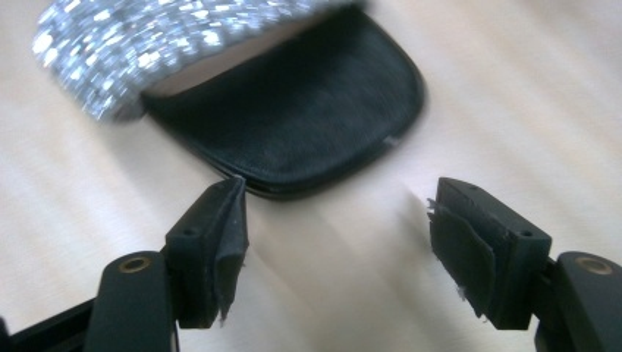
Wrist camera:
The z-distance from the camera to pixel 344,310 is 0.126 m.
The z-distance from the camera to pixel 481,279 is 0.074 m.
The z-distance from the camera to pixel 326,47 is 0.141 m.
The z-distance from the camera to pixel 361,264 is 0.129 m.
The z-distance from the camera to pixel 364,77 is 0.138 m.
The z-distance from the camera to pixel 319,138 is 0.133 m.
